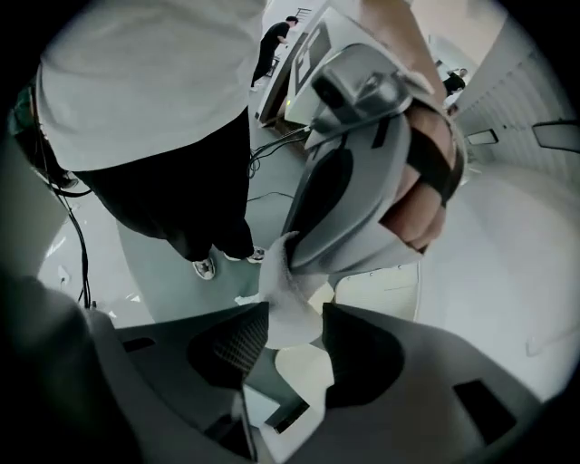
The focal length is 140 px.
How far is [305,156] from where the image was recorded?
1701 millimetres

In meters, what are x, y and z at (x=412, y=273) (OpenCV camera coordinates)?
(0.711, 0.233, 0.633)

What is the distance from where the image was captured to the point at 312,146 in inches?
4.30

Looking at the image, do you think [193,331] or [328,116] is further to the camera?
[328,116]

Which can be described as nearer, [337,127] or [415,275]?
[337,127]

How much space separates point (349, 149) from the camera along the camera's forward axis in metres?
0.07

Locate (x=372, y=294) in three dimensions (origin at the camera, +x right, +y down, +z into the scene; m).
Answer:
(0.564, 0.427, 0.839)

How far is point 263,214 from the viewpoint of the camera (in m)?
1.18

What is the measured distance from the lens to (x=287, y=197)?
1349 mm

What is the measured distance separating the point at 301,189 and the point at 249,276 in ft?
2.93

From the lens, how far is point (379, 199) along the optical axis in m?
0.04

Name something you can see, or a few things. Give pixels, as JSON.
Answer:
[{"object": "cloth", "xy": [290, 313]}]

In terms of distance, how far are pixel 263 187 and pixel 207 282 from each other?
95.2 centimetres

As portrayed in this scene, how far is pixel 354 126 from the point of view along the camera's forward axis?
0.220ft

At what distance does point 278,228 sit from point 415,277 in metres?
1.05

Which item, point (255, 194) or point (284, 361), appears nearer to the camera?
point (284, 361)

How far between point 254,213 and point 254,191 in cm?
22.9

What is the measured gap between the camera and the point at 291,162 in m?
1.57
